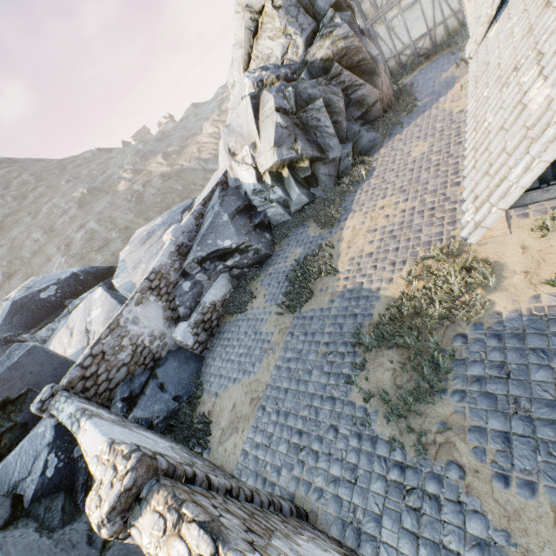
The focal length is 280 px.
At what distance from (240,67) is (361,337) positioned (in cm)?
1431

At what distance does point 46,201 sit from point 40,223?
12.4 meters

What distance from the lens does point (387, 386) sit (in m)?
5.10

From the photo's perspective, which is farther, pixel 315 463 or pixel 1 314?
pixel 1 314

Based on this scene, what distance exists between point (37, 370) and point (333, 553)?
10.3 meters

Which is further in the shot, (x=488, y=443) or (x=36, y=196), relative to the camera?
(x=36, y=196)

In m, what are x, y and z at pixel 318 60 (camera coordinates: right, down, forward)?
(1.70, -9.18, 11.73)

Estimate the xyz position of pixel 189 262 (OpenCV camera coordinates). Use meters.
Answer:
(-3.30, -0.57, 10.41)

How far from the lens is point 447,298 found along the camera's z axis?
17.4ft

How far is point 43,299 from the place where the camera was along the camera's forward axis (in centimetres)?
1484

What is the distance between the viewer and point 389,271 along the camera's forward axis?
6.81 meters

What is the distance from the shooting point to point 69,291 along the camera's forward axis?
15.5 meters

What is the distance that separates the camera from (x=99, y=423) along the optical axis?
16.0 feet

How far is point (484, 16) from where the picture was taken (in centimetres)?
411

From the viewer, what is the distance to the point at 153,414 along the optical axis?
7879 mm

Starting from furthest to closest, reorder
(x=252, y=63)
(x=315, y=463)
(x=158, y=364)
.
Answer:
1. (x=252, y=63)
2. (x=158, y=364)
3. (x=315, y=463)

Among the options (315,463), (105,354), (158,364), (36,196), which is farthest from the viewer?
(36,196)

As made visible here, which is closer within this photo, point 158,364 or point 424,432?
point 424,432

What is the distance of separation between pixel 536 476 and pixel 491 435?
55cm

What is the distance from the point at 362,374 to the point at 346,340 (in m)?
0.93

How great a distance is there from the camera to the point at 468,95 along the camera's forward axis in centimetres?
389

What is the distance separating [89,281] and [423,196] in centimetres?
1740

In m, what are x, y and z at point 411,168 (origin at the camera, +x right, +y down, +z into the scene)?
(4.33, -3.57, 9.03)
